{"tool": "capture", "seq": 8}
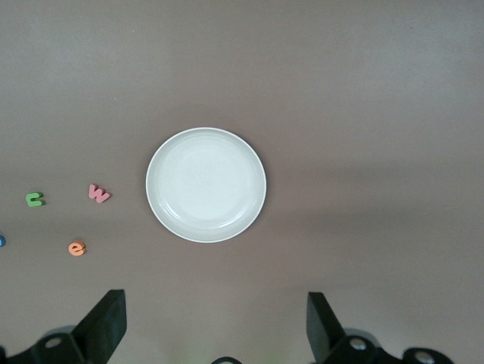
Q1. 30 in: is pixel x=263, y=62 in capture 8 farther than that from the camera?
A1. no

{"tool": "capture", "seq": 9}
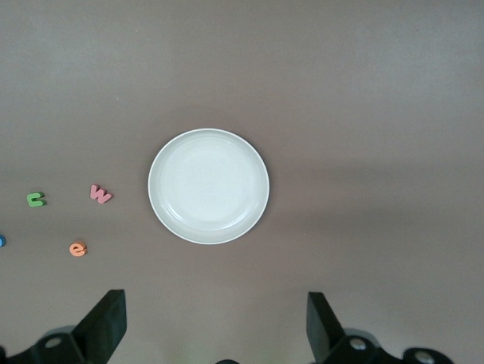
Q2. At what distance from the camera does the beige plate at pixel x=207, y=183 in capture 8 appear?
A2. 20.7 in

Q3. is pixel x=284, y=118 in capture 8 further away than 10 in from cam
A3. yes

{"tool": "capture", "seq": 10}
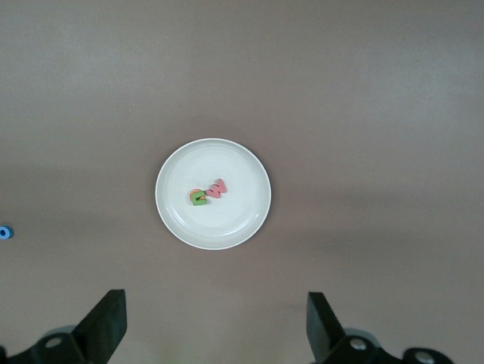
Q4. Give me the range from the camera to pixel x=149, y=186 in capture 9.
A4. 19.7 in

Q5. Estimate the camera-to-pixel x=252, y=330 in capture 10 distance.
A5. 24.1 in

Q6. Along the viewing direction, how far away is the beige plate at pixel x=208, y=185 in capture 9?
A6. 20.6 in

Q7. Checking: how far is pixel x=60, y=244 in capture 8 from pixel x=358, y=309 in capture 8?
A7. 22.8 in

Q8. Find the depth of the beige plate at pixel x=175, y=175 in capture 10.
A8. 21.1 in

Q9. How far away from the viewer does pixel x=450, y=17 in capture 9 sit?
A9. 18.6 in

